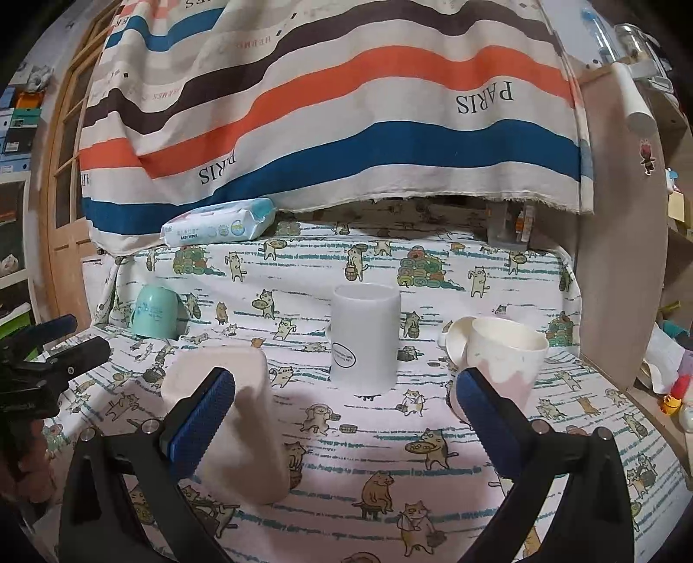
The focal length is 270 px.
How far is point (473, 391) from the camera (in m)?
0.090
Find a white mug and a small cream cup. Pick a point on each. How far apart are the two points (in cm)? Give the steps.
White mug: pixel (365, 334), depth ≈ 26.4 cm
Small cream cup: pixel (457, 342), depth ≈ 37.0 cm
Gap in the image plane ≈ 15.1 cm
Depth gap = 37.0 − 26.4 = 10.6 cm
Distance = √(gap in the image plane² + depth gap²) = √(15.1² + 10.6²) = 18.4 cm
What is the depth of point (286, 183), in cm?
43.5
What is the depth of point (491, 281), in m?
0.388
